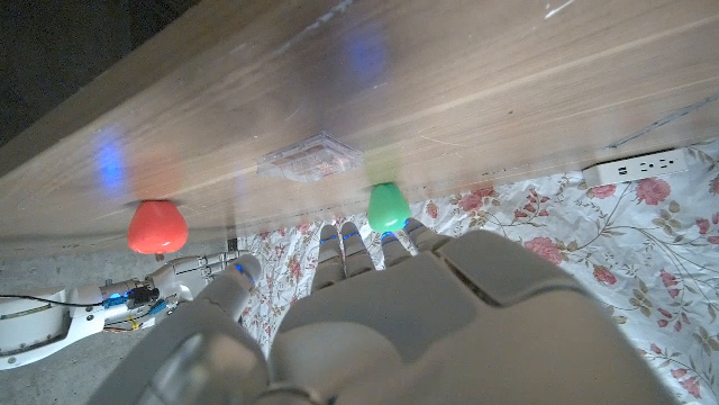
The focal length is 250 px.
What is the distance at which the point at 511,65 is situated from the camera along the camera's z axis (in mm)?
137

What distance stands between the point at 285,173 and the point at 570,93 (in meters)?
0.23

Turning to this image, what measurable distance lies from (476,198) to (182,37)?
74.0 cm

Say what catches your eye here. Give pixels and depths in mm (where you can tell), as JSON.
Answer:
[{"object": "green ball", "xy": [387, 207], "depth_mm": 393}, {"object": "white power strip", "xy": [657, 167]}, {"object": "red ball", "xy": [156, 226], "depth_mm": 283}]

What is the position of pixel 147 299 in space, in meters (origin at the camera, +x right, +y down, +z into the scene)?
(-0.348, 0.141, 0.424)

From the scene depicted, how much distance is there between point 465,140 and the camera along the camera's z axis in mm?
254

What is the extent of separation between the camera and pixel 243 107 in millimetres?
137

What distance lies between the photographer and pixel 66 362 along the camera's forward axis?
0.68 meters

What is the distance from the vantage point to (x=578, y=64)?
146mm

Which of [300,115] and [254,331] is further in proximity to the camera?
[254,331]

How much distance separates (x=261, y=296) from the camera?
1.04m

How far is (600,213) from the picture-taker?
1.994ft

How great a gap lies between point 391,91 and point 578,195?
726 mm

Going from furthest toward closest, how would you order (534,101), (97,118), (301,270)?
(301,270), (534,101), (97,118)

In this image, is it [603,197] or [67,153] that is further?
[603,197]

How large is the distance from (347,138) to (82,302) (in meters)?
0.47

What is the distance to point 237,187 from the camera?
0.29 metres

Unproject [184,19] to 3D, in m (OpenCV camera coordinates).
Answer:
(-0.069, -0.071, 0.103)
